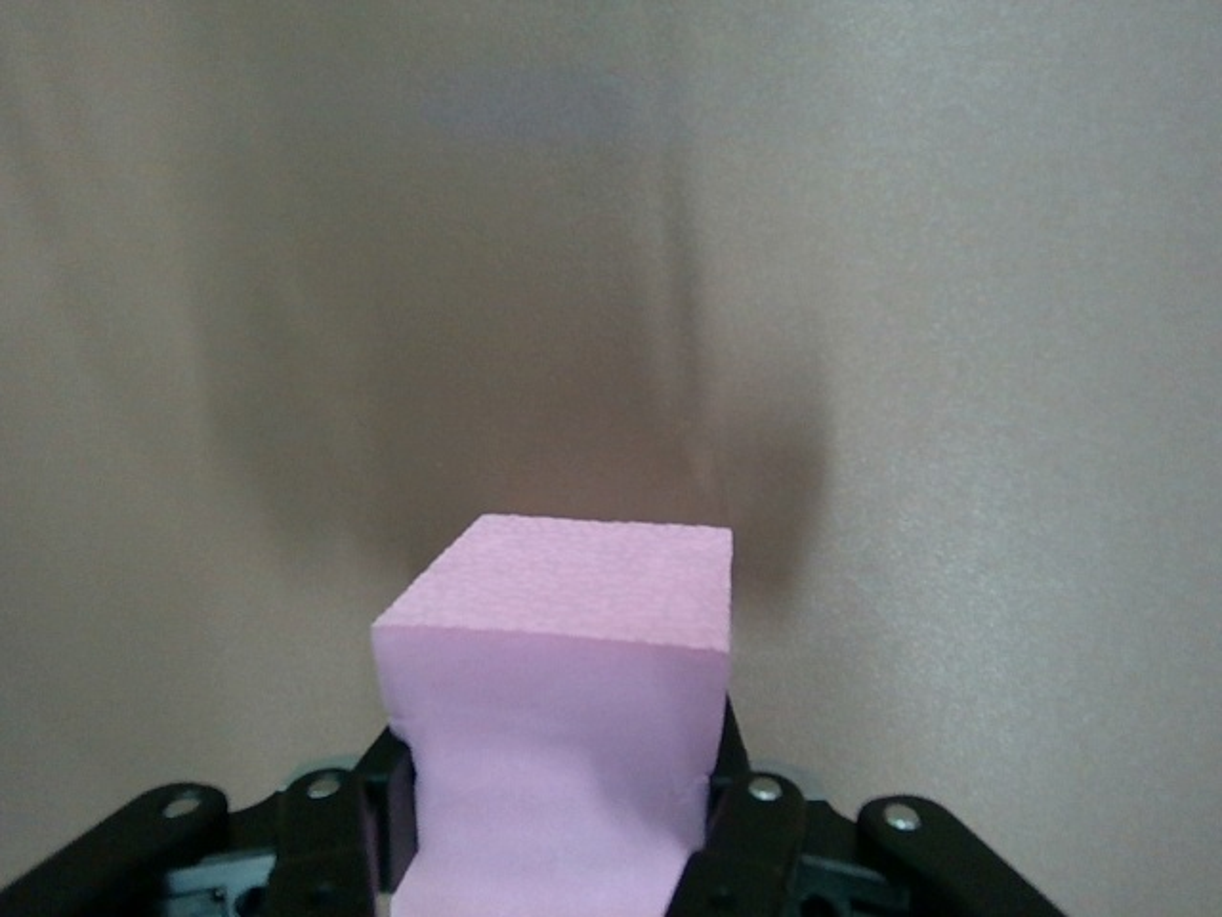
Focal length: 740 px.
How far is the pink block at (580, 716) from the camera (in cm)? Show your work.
Real size ≈ 5.4 cm
Edge pixels: (390, 716), (720, 716)
Apparent size = 720 - 390 = 330 px
Depth = focal length × real size / apparent size = 740 × 5.4 / 330 = 12.1 cm
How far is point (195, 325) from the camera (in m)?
0.179
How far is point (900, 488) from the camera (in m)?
0.159
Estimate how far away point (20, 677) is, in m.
0.211
